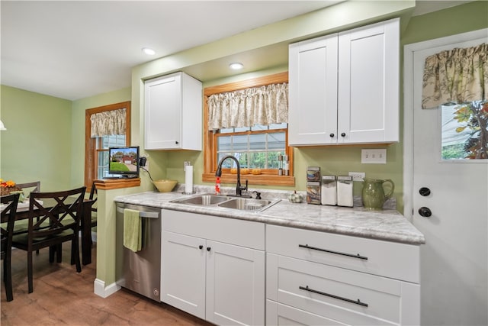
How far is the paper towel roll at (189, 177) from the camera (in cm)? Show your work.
Edges: (188, 165), (188, 194)
Physical span ≈ 33.2 cm
Apparent span = 194 − 165 = 29 px
Focal length ≈ 220 px
Depth = focal length × physical span / apparent span = 220 × 33.2 / 29 = 251.9 cm
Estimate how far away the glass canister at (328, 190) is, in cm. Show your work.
Edges: (328, 175), (328, 205)
Physical span ≈ 25.3 cm
Apparent span = 205 − 175 = 30 px
Depth = focal length × physical span / apparent span = 220 × 25.3 / 30 = 185.5 cm
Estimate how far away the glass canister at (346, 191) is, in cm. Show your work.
Edges: (345, 175), (345, 206)
Physical span ≈ 25.0 cm
Apparent span = 206 − 175 = 31 px
Depth = focal length × physical span / apparent span = 220 × 25.0 / 31 = 177.4 cm
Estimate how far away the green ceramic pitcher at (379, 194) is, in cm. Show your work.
Edges: (361, 193), (393, 193)
Physical span ≈ 24.8 cm
Apparent span = 393 − 361 = 32 px
Depth = focal length × physical span / apparent span = 220 × 24.8 / 32 = 170.5 cm
